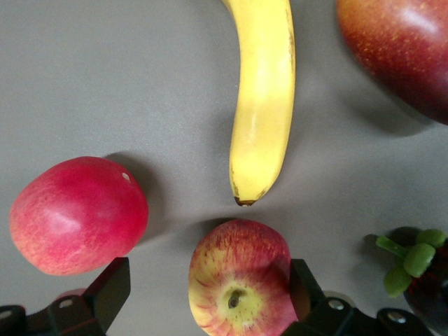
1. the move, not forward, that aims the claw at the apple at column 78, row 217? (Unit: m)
left by 0.07 metres and up by 0.04 metres
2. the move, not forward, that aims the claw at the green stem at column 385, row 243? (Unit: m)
right by 0.12 metres and up by 0.01 metres
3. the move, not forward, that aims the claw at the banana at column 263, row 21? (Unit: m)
right by 0.03 metres and up by 0.15 metres
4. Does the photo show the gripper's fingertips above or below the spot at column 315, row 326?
above
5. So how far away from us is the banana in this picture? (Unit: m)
approx. 0.15 metres
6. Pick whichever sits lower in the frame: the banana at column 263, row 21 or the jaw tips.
the jaw tips
